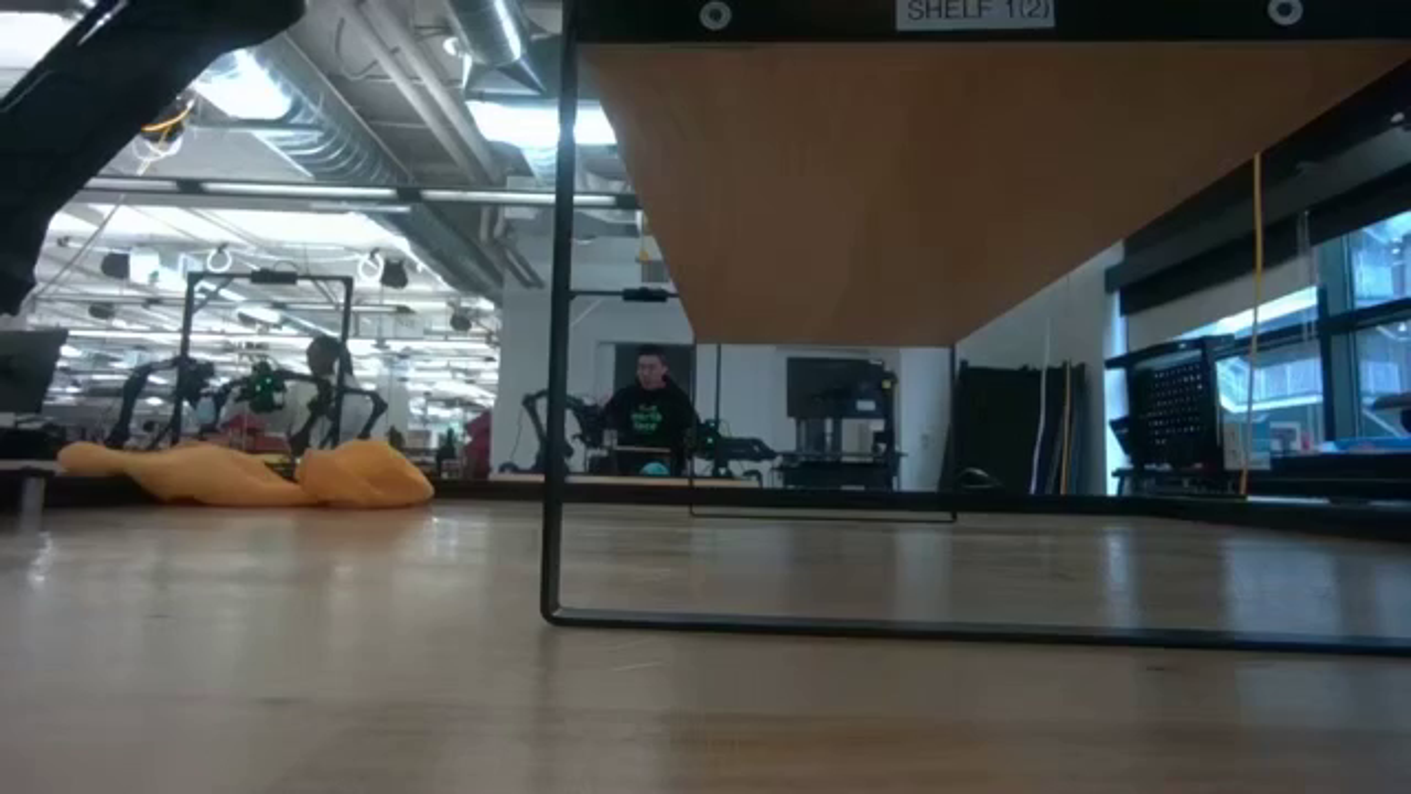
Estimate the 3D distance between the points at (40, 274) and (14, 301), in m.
0.020
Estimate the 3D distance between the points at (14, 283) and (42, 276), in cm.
1.8
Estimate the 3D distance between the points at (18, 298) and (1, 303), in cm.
1.6
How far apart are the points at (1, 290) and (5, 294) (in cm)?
0.7
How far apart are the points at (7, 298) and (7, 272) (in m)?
0.025
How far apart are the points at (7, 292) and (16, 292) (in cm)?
0.8
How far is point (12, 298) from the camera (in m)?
0.416
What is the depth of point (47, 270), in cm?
42.4
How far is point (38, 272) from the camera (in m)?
0.419
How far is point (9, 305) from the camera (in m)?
0.416
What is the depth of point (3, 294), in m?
0.406
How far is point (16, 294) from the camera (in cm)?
41.7
